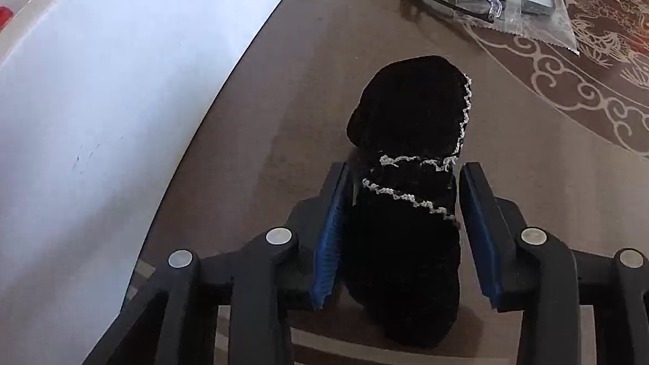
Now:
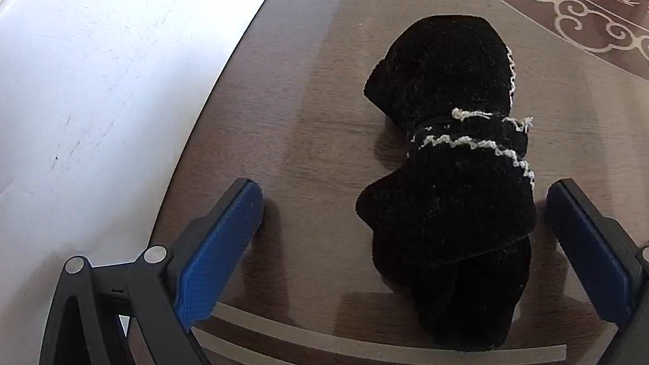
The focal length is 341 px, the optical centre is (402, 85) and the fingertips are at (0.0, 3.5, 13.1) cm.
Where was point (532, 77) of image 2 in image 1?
[501, 130]
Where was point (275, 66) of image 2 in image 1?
[270, 89]
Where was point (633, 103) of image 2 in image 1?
[591, 161]
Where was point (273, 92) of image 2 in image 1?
[266, 115]
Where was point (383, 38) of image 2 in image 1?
[372, 74]
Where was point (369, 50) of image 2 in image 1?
[356, 84]
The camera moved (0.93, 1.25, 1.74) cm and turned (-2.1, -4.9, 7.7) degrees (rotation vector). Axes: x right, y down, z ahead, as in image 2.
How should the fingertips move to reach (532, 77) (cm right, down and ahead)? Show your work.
Match in image 1: (501, 130)
Lens distortion: small
Corrected for the turn = (501, 130) rotated by (2.1, 4.9, -7.7) degrees = (538, 103)
Shift in y = 103 - 77 = 26 px
Pixels from centre = 103 - 85 = 18 px
Depth = (focal length * move down - pixels from centre * move ahead) / shift = (341 * 1.25 - 18 * 1.74) / 26 = (426.25 - 31.32) / 26 = 394.93 / 26 = 15.2 cm
Right of the camera: about 6.1 cm
Down from the camera: about -0.3 cm
From the fingertips = (right, down, depth) - fingertips = (6.1, -0.3, 15.2) - (0.0, 3.5, 13.1) = (6.1, -3.8, 2.1) cm
Would closing now pinch that exact spot? no
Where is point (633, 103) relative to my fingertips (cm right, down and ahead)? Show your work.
Match in image 1: (591, 161)
Lens distortion: too large to triangulate
Depth: about 14.4 cm
Right of the camera: about 11.7 cm
Down from the camera: about 0.9 cm
From the fingertips = (right, down, depth) - fingertips = (11.7, 0.9, 14.4) - (0.0, 3.5, 13.1) = (11.7, -2.6, 1.3) cm
Would closing now pinch that exact spot? no
